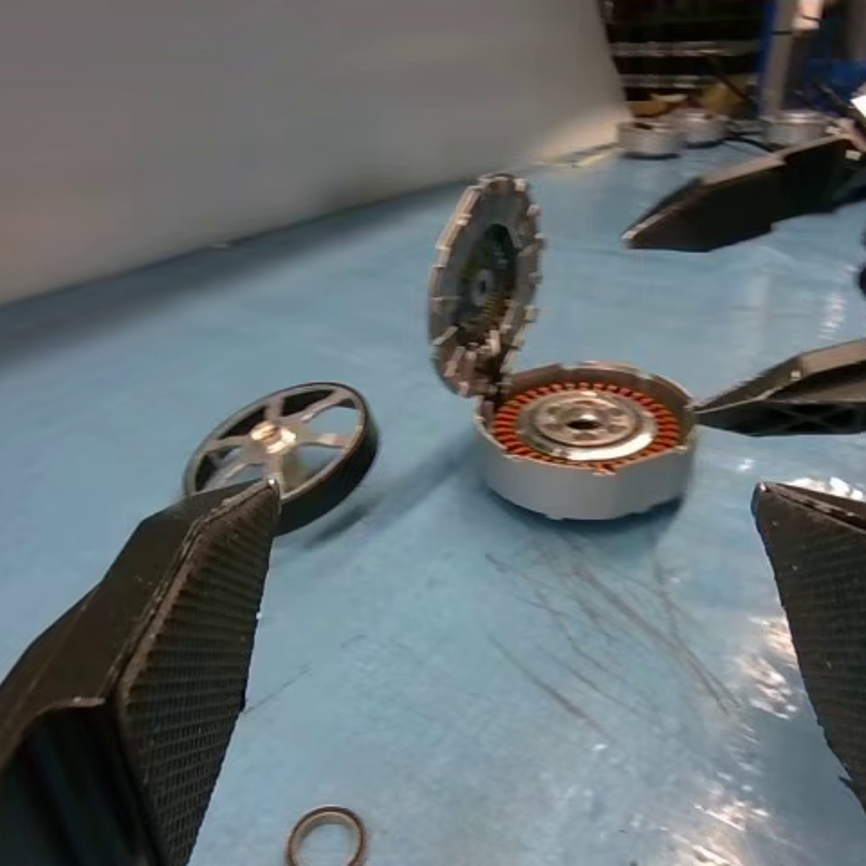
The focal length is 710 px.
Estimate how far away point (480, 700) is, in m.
0.215
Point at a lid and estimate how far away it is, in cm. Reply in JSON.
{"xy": [482, 282], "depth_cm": 29.8}
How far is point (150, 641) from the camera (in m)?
0.066
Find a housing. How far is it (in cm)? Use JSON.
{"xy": [580, 446], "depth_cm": 29.1}
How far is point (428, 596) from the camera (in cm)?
25.4
